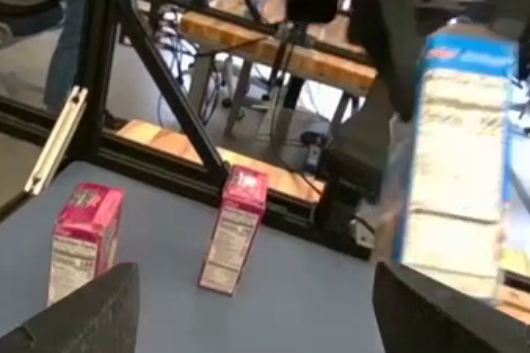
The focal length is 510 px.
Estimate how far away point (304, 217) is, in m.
0.71
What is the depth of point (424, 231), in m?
0.21
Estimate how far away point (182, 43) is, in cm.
175.0
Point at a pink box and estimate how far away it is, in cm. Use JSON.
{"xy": [243, 203], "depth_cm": 49.7}
